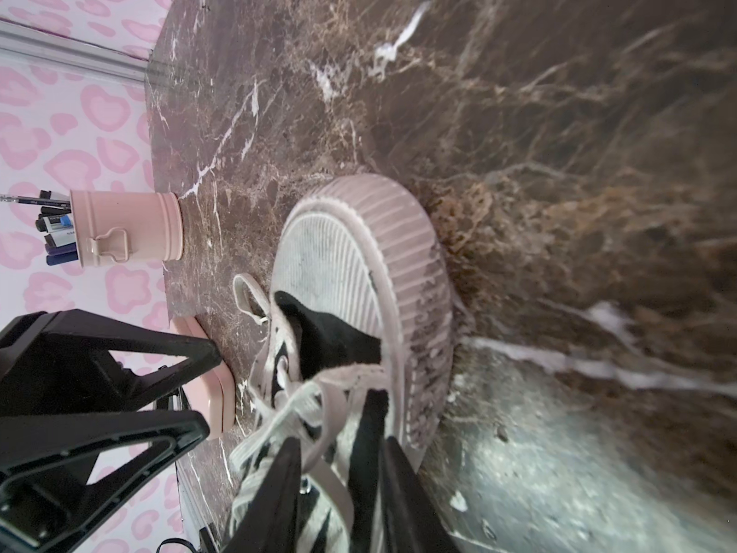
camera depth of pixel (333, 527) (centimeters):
11
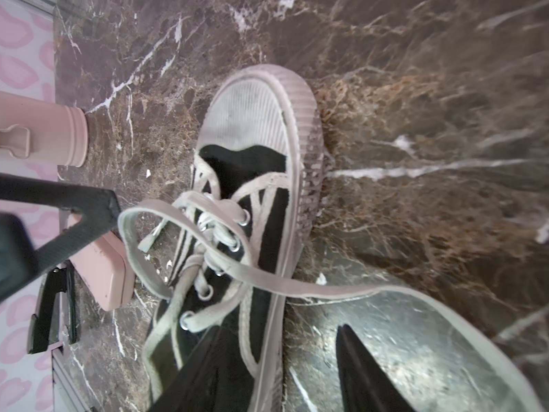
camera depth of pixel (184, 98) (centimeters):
23
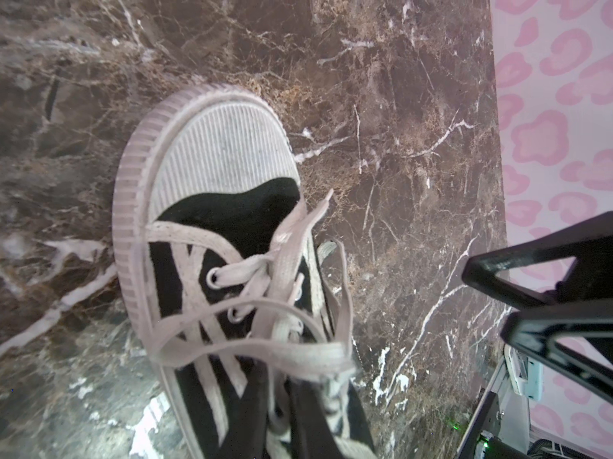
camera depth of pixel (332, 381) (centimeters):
9
